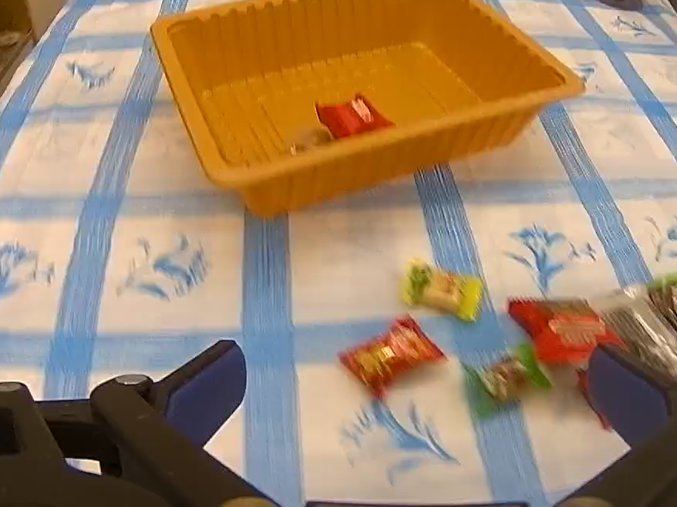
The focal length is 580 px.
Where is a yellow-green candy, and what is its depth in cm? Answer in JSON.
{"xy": [441, 288], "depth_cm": 33.1}
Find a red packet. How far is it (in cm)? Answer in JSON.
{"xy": [562, 327], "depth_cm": 28.8}
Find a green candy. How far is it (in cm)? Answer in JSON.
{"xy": [508, 377], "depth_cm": 29.0}
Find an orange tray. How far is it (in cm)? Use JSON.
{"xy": [248, 174], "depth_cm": 30.0}
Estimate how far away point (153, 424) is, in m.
0.08
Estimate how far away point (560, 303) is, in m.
0.31
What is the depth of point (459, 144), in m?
0.40
